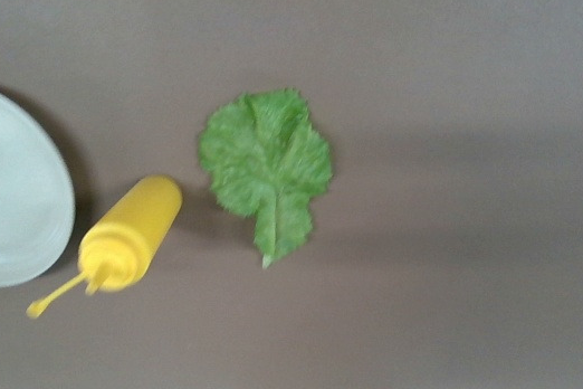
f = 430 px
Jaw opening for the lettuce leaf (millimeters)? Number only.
111
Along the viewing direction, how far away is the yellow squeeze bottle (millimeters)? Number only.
279
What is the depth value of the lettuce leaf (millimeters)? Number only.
391
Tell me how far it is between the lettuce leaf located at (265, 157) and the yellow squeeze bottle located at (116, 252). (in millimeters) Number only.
169
